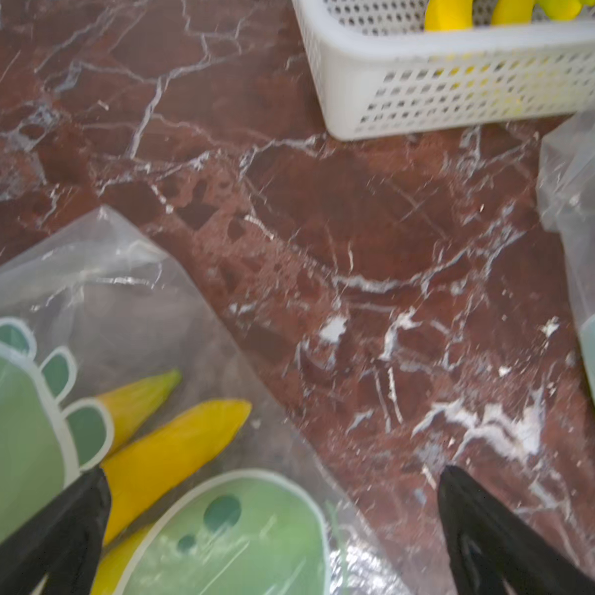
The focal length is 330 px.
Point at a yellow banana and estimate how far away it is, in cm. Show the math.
Pixel: (163, 457)
Edges: (145, 436), (182, 480)
Span in the image = sqrt((182 - 145)**2 + (480 - 436)**2) = 57 px
Real span ~ 2.9 cm
Depth = focal length * real span / span in the image = 330 * 2.9 / 57 = 16.8 cm
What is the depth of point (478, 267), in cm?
25.1
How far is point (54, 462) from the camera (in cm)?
14.3
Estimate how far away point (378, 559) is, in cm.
18.9
